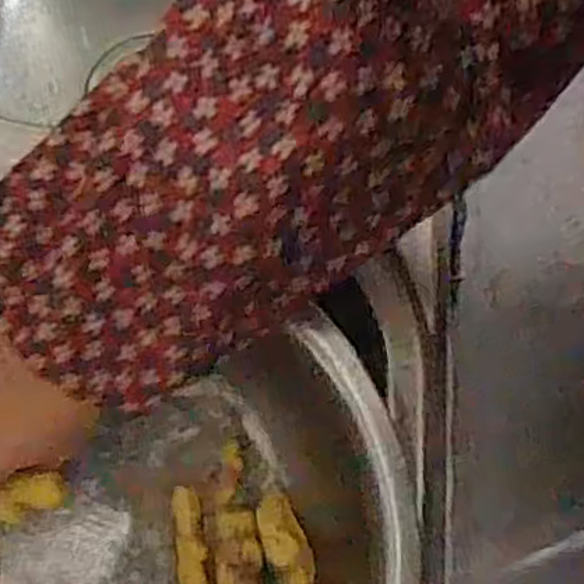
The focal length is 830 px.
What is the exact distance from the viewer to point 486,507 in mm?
398

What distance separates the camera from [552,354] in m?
0.42

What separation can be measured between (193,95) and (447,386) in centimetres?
19.6

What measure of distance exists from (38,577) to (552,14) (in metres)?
0.38

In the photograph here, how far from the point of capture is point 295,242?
330 mm

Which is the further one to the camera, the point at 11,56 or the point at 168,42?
the point at 11,56

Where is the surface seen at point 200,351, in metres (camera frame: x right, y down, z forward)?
(-0.038, 0.025, 0.345)

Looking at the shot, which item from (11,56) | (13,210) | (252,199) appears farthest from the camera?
(11,56)

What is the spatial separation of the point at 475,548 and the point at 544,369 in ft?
0.31

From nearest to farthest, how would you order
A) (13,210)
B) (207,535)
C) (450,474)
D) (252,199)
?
(252,199)
(13,210)
(450,474)
(207,535)

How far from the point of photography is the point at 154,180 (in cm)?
31.3

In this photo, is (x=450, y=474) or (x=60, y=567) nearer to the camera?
(x=450, y=474)

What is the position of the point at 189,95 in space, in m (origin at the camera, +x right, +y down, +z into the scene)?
(-0.038, -0.069, 0.311)

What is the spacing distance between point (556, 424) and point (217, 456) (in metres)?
0.18

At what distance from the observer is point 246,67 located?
30.2 centimetres

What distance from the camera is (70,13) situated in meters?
0.67

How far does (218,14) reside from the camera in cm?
30.8

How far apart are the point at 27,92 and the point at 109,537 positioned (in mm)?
357

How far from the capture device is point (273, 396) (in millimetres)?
488

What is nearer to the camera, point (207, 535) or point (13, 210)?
point (13, 210)

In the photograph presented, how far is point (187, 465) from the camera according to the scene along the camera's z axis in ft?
1.56

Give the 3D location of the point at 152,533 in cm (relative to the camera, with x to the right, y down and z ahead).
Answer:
(-8.1, 14.1, 46.3)

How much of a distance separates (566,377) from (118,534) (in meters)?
0.26
